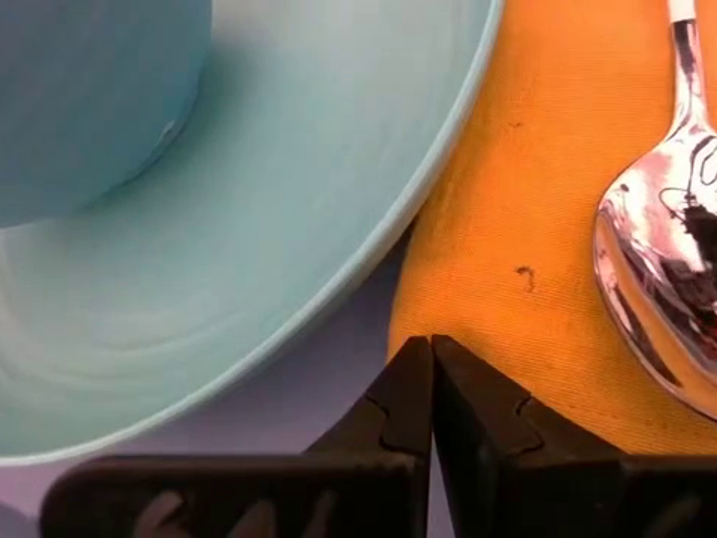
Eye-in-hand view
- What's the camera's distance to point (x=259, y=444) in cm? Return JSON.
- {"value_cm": 12.9}
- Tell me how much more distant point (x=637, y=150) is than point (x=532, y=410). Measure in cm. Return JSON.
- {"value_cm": 3.7}
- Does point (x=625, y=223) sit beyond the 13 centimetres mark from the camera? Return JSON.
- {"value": false}
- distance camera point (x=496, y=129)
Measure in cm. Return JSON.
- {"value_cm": 11.9}
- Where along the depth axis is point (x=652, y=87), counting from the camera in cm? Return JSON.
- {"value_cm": 10.8}
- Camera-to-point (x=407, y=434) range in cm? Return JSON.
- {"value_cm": 6.2}
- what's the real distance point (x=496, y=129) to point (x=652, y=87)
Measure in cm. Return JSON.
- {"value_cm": 3.6}
